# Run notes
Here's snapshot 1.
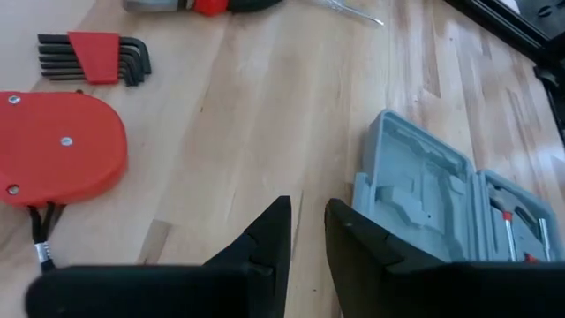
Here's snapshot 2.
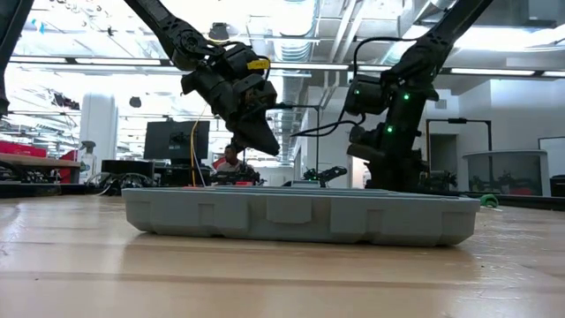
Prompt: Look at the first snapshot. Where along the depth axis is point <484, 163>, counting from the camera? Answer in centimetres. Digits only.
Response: 34.1

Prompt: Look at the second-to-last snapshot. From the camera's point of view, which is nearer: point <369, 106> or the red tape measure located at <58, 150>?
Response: red tape measure located at <58, 150>

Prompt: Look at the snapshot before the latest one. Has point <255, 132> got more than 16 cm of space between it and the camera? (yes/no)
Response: Yes

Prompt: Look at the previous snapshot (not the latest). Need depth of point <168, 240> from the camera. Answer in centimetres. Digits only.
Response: 16.8

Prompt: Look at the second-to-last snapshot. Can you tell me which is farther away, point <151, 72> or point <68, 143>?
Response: point <151, 72>

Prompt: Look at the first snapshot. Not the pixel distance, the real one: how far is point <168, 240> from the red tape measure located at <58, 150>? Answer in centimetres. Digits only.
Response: 7.4

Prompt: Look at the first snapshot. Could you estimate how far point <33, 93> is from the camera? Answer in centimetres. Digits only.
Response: 14.7

